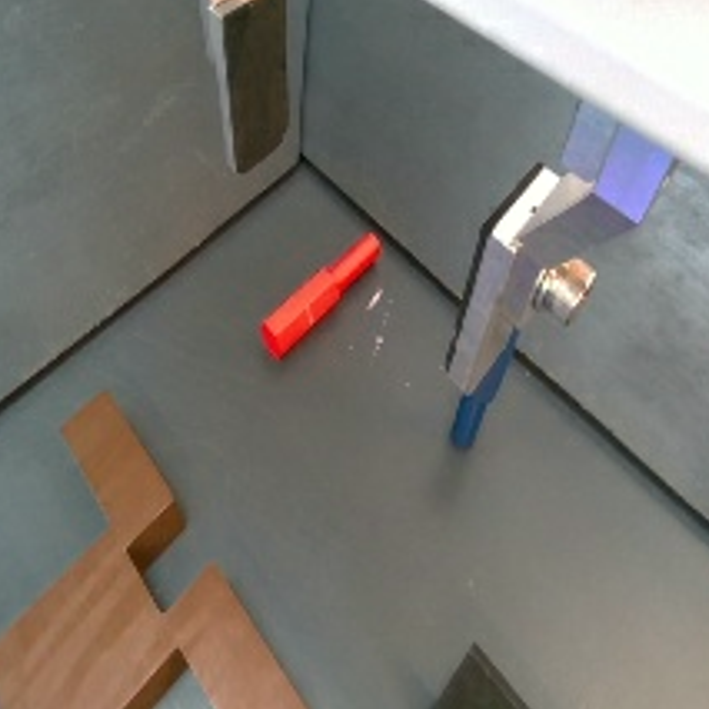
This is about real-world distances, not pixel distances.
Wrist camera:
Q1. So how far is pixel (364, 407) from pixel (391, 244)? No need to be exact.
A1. 11 cm

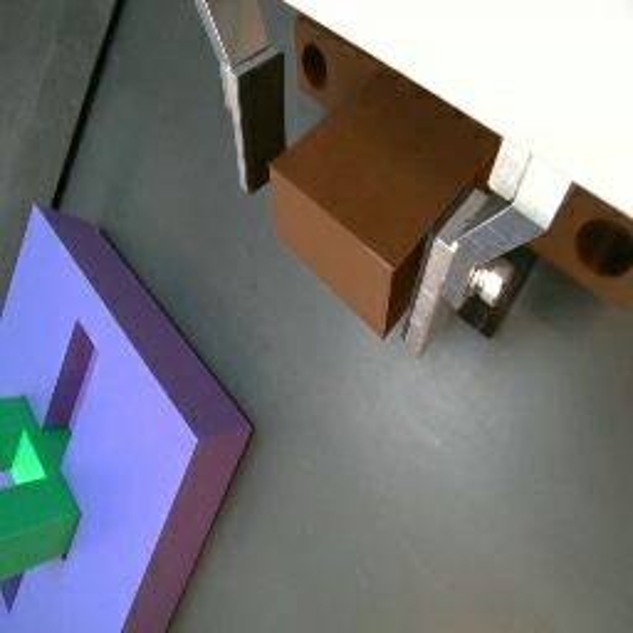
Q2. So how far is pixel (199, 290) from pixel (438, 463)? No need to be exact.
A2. 19 cm

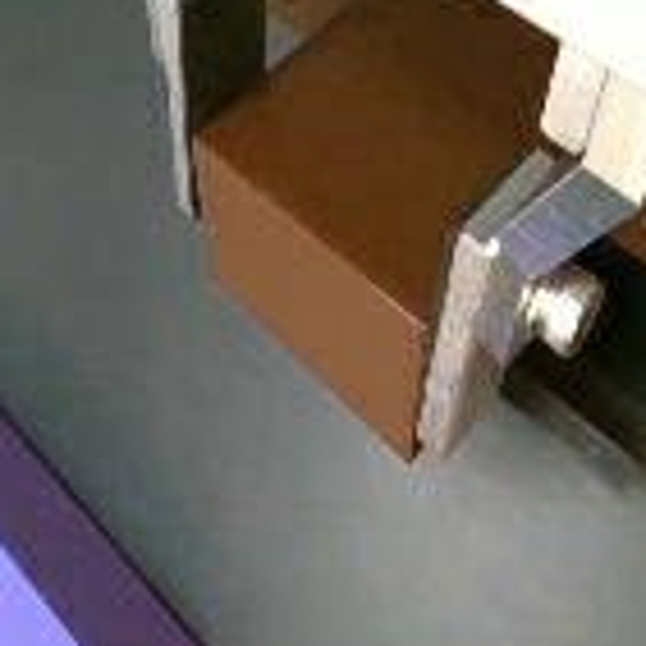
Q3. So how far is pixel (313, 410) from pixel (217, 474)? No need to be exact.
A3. 4 cm

